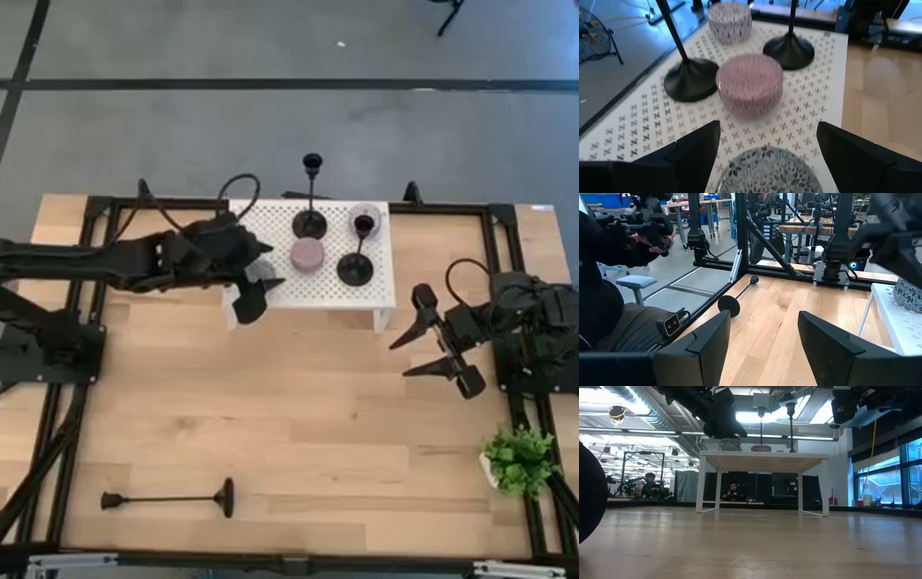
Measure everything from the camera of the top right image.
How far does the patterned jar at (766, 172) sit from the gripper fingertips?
2.6 cm
